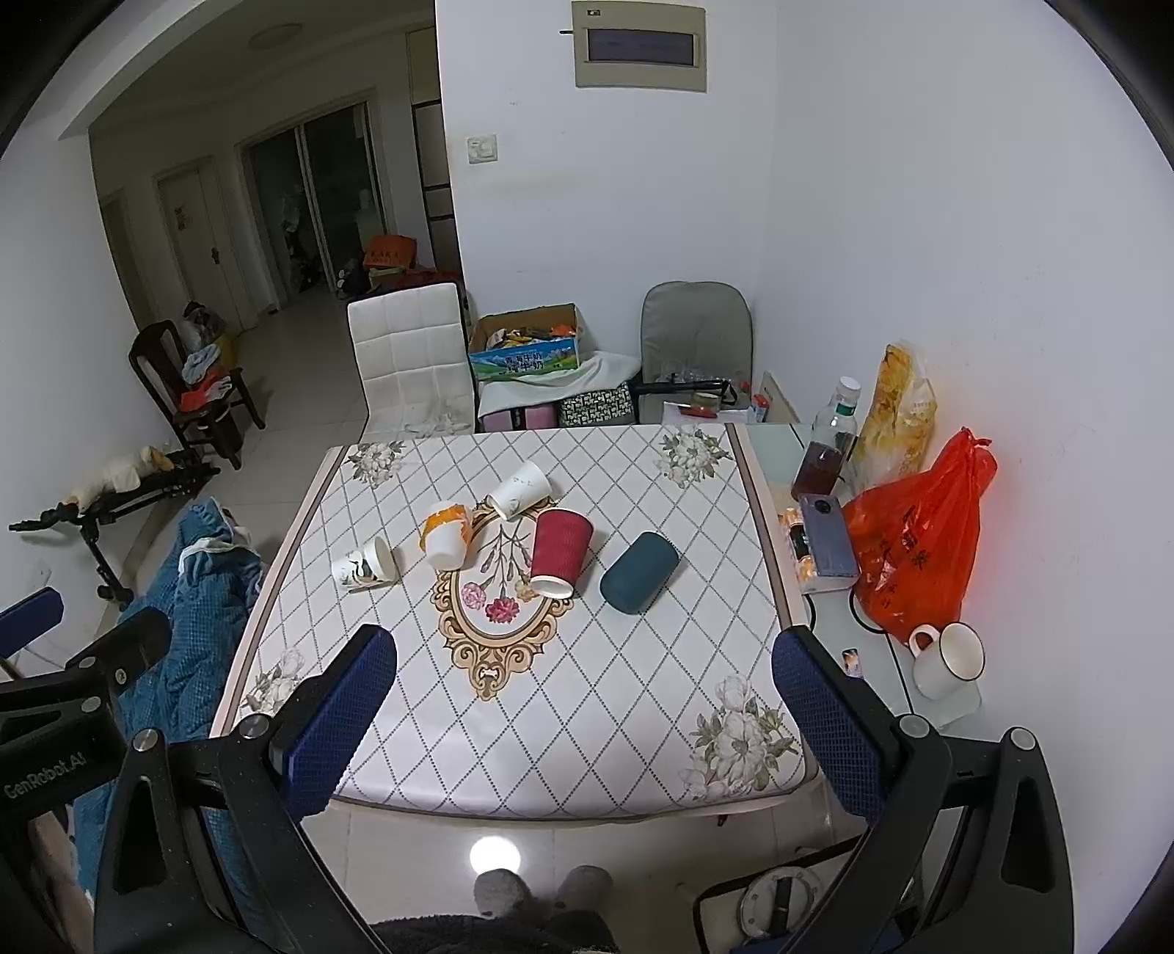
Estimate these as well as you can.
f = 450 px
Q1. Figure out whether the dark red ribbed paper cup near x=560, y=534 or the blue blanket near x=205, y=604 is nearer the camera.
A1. The dark red ribbed paper cup.

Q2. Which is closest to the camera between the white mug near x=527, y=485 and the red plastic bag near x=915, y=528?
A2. The red plastic bag.

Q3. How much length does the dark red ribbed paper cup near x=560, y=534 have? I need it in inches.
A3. About 5 in.

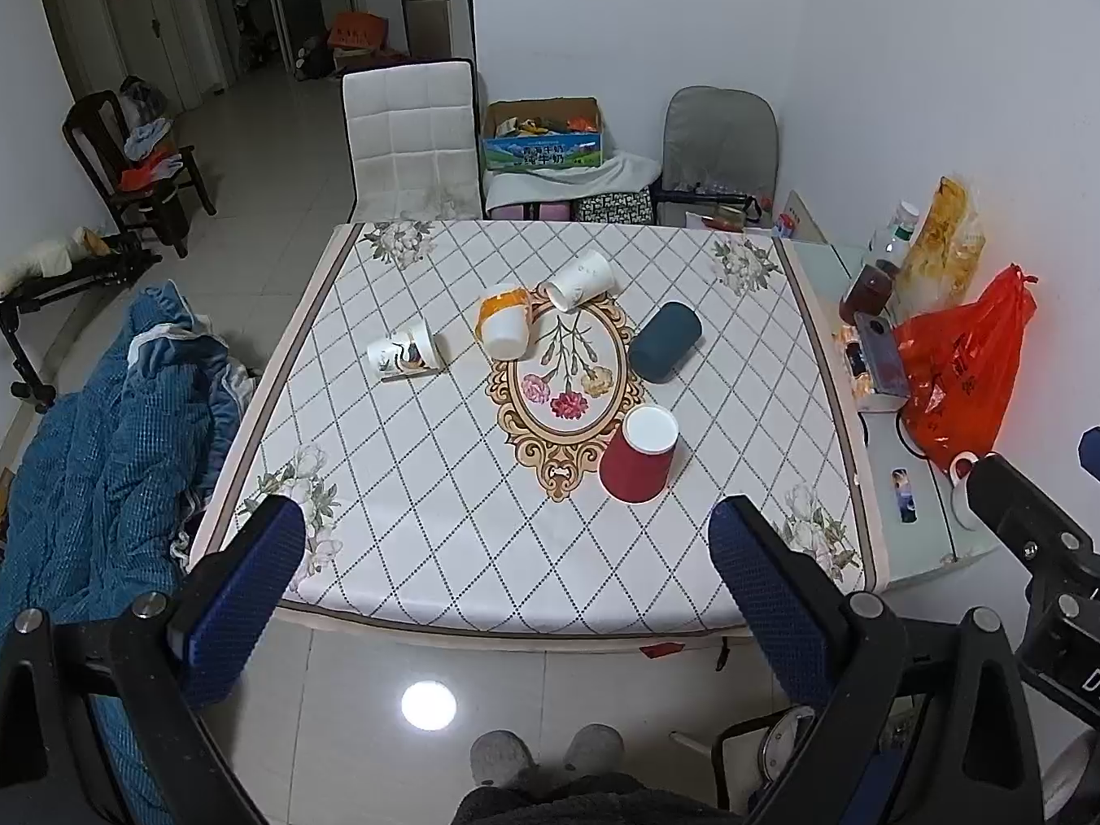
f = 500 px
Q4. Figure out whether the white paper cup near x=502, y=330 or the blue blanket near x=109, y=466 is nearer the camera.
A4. The white paper cup.

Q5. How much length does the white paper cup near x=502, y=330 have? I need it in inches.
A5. About 4 in.

